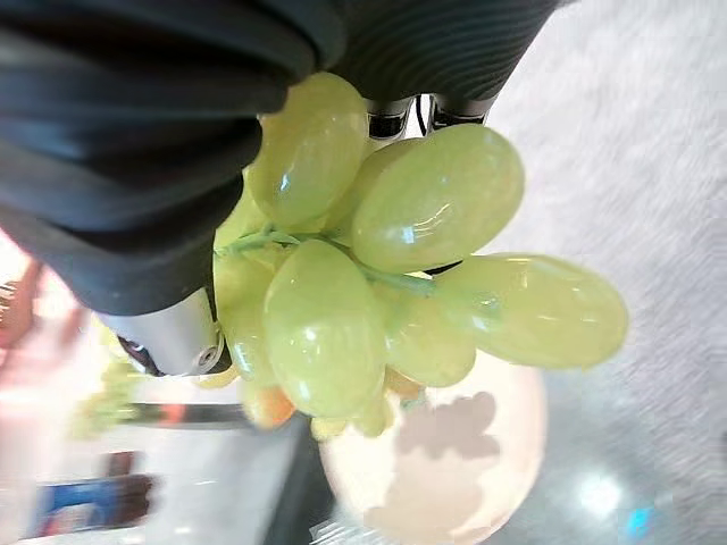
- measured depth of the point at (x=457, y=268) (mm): 93
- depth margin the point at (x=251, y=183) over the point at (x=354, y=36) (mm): 21
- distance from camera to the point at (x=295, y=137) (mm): 88
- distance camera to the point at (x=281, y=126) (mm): 88
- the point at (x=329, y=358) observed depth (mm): 84
